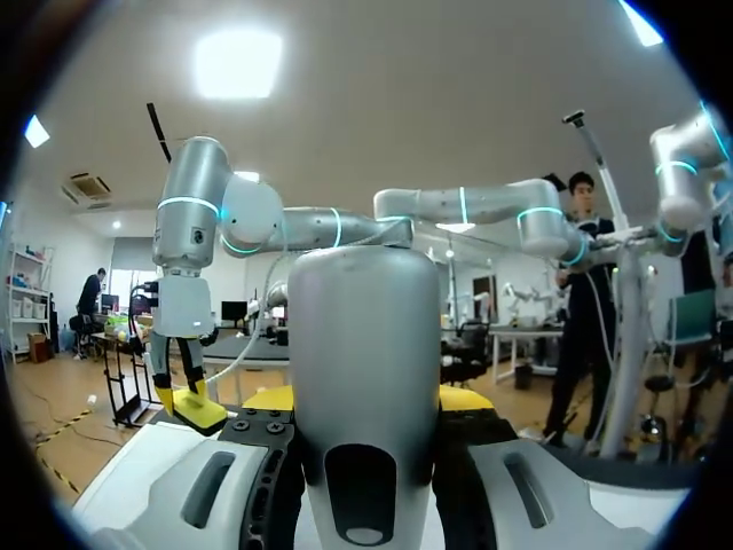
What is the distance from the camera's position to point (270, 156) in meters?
2.22

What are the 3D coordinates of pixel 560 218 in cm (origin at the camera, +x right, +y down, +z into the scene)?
(45.1, -15.6, 43.6)

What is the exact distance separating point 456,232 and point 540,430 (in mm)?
3767

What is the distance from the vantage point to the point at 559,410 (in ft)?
3.54

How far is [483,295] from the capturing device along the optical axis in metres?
5.02

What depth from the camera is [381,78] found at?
1.32 meters

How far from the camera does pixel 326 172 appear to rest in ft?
8.72

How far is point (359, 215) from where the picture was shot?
0.54 m

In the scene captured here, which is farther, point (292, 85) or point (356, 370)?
point (292, 85)

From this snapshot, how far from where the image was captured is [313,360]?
2.68 inches

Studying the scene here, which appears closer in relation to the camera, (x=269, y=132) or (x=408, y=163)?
(x=269, y=132)

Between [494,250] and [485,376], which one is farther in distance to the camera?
[494,250]

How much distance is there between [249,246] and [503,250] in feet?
17.27

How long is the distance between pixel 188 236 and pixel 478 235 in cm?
491.4

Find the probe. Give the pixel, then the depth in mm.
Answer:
(363, 344), 65 mm

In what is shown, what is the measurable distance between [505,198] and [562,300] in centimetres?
310.2

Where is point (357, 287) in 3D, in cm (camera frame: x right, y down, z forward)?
(-0.4, 0.1, 6.6)

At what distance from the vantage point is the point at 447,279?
16.650 feet
